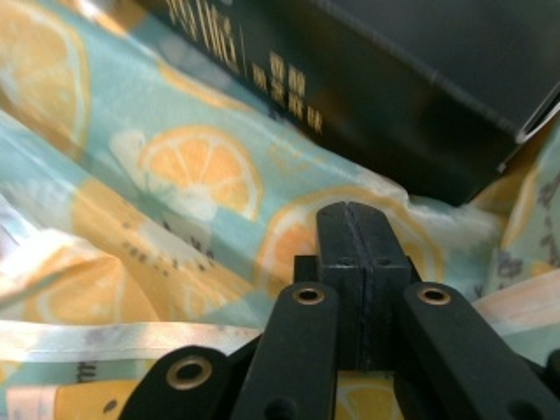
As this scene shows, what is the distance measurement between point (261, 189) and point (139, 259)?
36mm

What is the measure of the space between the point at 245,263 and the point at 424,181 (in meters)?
0.055

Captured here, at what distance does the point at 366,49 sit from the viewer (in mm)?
89

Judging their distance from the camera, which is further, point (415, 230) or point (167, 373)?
point (415, 230)

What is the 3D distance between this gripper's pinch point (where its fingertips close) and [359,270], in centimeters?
3.8

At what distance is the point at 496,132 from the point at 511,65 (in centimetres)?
1.7

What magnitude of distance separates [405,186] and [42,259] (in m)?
0.092

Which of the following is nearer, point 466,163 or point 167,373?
point 167,373

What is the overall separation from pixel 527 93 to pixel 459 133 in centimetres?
1.6

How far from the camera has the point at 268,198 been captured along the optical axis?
0.105 metres

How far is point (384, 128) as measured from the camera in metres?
0.106

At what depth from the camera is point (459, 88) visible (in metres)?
0.081

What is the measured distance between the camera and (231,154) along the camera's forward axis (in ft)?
0.328

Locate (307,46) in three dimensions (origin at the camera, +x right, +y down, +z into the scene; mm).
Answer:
(8, -45, 103)

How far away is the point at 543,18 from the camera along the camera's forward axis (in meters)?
0.088

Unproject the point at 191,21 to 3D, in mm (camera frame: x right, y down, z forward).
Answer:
(-31, -67, 137)

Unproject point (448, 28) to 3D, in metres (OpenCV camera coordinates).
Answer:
(0.040, -0.043, 0.087)

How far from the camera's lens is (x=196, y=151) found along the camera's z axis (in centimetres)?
9.9

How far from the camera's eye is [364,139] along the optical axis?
0.098 metres

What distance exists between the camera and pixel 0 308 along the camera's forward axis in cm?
9.1

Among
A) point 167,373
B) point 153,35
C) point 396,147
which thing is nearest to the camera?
point 167,373

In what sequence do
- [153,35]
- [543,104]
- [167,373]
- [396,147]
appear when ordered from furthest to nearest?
[153,35] > [396,147] > [543,104] > [167,373]

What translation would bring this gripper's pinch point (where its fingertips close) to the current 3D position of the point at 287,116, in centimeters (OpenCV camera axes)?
(-1.6, -4.0, 2.6)

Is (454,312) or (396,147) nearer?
(454,312)

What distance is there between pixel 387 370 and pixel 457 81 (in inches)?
2.53

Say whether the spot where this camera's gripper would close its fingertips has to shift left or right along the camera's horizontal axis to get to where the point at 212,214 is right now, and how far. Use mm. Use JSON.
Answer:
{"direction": "left", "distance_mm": 37}

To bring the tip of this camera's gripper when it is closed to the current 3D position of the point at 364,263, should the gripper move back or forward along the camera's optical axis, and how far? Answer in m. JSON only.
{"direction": "back", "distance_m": 0.036}
